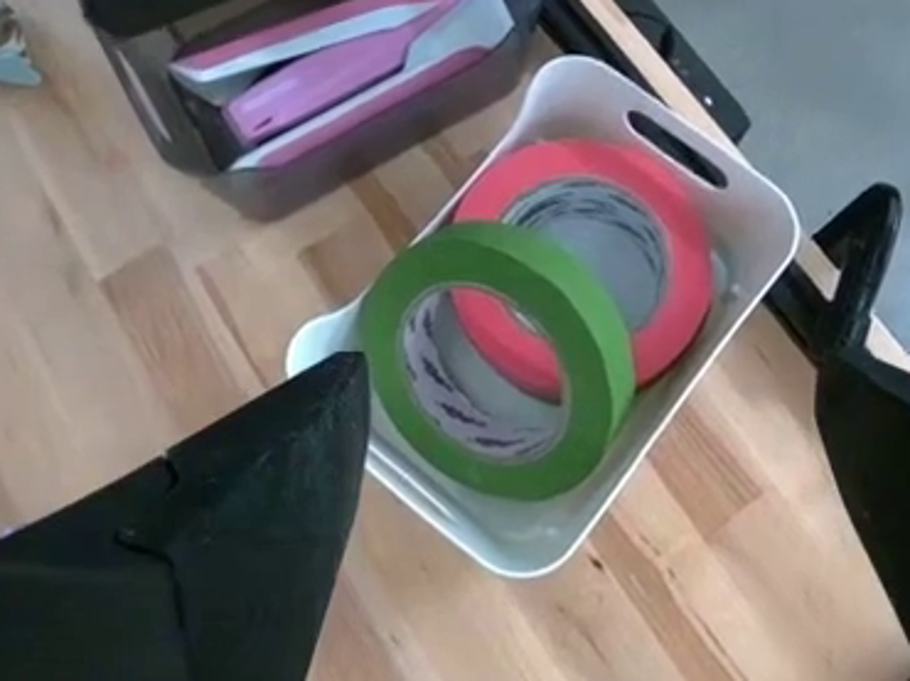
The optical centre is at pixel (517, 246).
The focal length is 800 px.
Q: Give me the position of the tape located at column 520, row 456, taking the gripper's closed fingertip point as the reference, in meters along the camera axes (x right, y up, z backward).
A: (-0.015, -0.072, -0.236)
Q: Compute the offset of the pink stapler from the fingertips (where they meet when closed) in the camera frame, x right, y up, z backward, in meters.
A: (-0.088, 0.123, -0.306)
